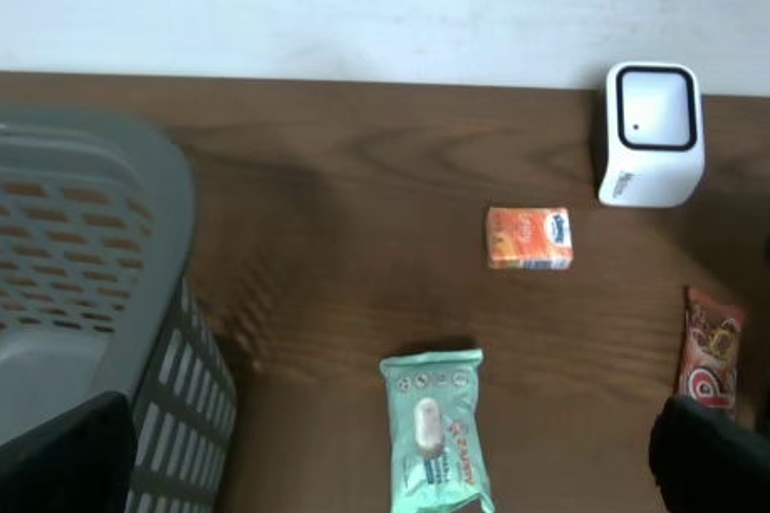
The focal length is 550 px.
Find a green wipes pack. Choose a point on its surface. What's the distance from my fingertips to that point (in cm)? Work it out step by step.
Where the fingertips would meet: pixel (383, 425), depth: about 9.5 cm
Green wipes pack: pixel (431, 379), depth: about 43.2 cm
Ahead = object depth - fingertip depth = 43.2 - 9.5 = 33.7 cm
Right of the fingertips: about 3.5 cm
Down from the fingertips: about 8.3 cm
Straight-line distance = sqrt(ahead^2 + right^2 + down^2) = sqrt(33.7^2 + 3.5^2 + 8.3^2) = 34.9 cm
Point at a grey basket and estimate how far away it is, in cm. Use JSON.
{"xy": [22, 205], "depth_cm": 30.0}
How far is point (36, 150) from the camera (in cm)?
25.3
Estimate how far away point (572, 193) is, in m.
0.557
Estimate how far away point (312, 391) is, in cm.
46.3
